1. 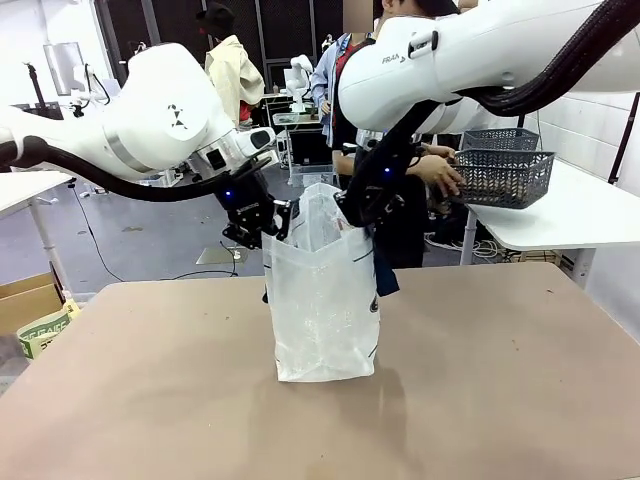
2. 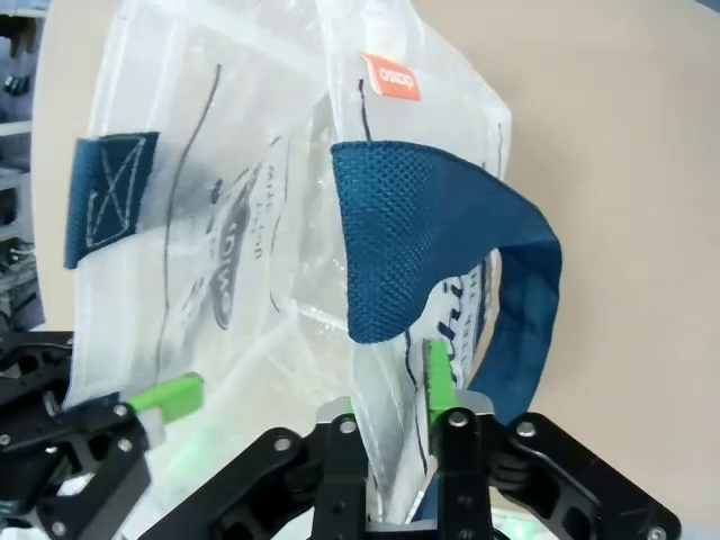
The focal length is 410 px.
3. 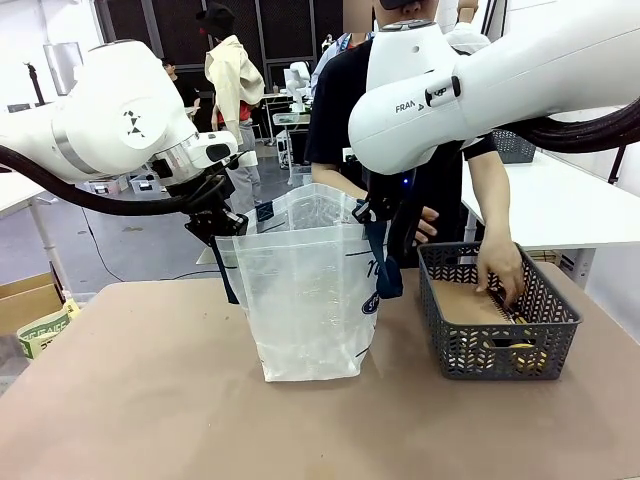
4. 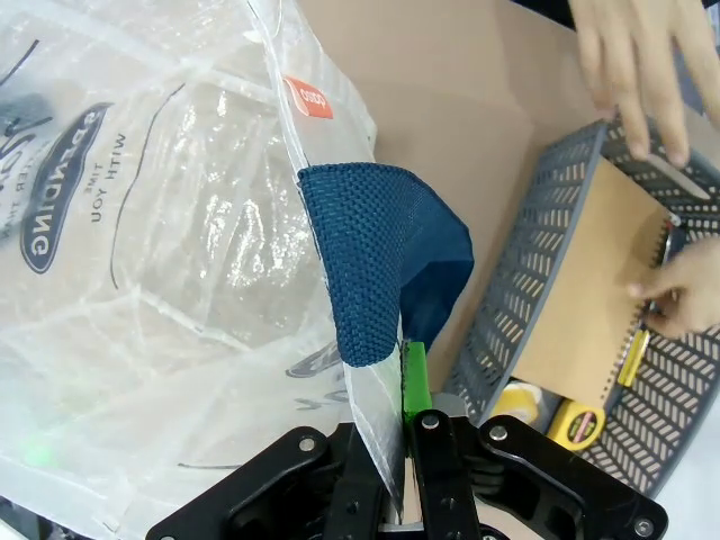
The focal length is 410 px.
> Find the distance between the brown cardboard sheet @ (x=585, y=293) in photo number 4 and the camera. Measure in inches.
14.1 in.
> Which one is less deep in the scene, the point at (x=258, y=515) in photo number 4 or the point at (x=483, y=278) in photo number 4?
The closer one is the point at (x=258, y=515) in photo number 4.
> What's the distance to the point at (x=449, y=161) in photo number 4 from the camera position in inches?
It's roughly 14.8 in from the lens.
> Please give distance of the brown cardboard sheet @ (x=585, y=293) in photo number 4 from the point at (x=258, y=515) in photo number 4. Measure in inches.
Looks like 14.8 in.
